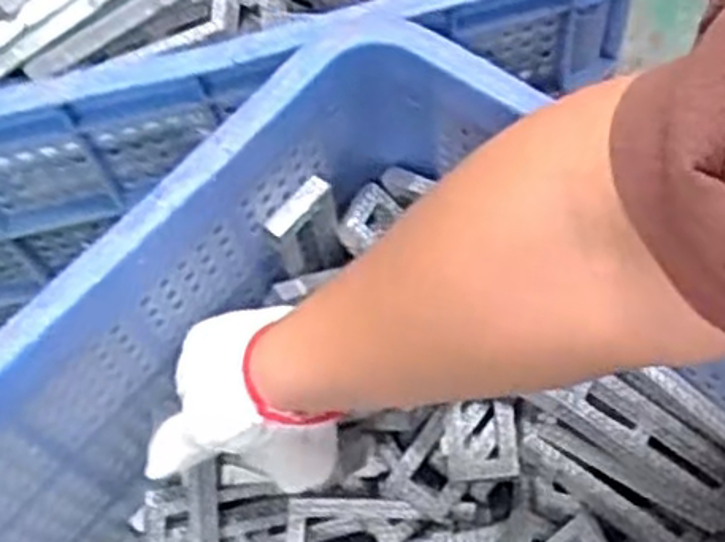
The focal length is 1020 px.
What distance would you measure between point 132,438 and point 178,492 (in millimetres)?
42

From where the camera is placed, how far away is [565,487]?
1.915ft

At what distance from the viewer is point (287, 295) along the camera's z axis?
0.582m

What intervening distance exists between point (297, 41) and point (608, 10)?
0.188 m

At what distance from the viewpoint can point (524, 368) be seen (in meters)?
0.353

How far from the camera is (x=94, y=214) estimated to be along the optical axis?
610mm

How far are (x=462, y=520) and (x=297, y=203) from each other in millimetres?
218

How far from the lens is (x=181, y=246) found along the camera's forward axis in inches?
19.72

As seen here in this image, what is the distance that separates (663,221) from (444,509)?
0.374 meters

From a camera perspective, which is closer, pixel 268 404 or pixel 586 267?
pixel 586 267

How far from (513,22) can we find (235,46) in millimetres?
155

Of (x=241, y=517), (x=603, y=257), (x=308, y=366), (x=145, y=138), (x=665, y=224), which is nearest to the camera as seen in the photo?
(x=665, y=224)

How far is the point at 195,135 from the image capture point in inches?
22.72

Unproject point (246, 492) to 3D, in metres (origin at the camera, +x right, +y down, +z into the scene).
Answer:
(-0.068, 0.131, 0.617)

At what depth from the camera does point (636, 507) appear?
57.2cm

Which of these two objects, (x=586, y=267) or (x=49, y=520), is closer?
(x=586, y=267)

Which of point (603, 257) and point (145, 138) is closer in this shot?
point (603, 257)

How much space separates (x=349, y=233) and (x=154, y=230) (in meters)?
0.145

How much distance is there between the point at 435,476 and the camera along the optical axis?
647 millimetres

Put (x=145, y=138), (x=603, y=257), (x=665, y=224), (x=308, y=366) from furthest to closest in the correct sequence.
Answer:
(x=145, y=138), (x=308, y=366), (x=603, y=257), (x=665, y=224)

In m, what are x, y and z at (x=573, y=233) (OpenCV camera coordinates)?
(0.063, -0.011, 0.301)

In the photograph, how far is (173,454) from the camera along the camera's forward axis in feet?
1.838

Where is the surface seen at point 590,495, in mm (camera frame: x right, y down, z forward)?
(130, 128, 577)
